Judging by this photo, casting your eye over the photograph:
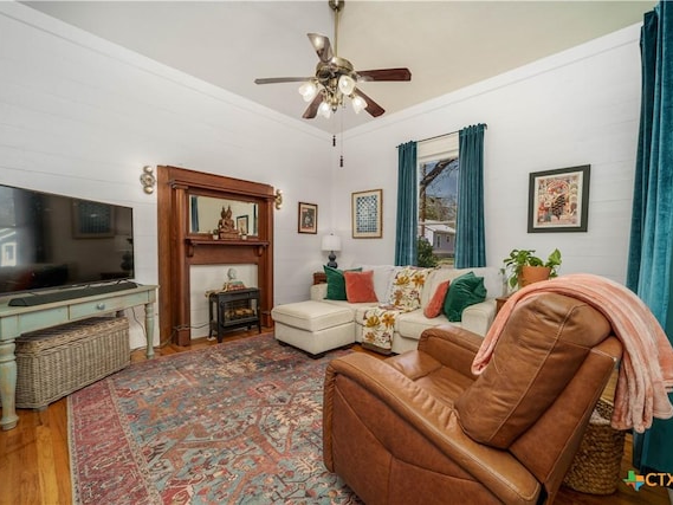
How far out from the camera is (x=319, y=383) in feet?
7.73

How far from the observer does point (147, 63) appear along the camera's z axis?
10.1ft

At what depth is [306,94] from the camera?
2.19m

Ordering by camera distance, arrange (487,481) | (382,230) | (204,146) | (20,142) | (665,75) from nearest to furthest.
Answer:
(487,481) → (665,75) → (20,142) → (204,146) → (382,230)

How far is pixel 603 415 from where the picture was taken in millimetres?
1310

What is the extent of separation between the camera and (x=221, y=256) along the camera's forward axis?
370 centimetres

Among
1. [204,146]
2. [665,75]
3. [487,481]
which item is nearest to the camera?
[487,481]

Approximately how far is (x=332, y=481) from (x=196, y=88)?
13.0 feet

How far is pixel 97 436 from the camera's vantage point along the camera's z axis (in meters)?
1.74

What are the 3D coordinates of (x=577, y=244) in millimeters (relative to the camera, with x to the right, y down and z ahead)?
(2290, -79, 2667)

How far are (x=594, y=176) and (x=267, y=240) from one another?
12.0ft

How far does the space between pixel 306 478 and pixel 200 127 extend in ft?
11.8

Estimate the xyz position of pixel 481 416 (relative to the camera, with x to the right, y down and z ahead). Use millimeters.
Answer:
(421, 474, 822)

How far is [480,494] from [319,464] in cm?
96

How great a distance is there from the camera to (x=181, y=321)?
3.24m

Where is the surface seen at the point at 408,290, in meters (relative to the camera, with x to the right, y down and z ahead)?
(0.83, 0.43, 3.27)

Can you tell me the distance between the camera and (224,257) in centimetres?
373

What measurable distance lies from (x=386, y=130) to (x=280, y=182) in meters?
1.73

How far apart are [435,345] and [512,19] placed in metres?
2.74

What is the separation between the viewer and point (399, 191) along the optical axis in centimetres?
399

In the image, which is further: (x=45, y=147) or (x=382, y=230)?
(x=382, y=230)

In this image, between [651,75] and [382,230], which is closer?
[651,75]

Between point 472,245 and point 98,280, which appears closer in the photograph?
point 98,280
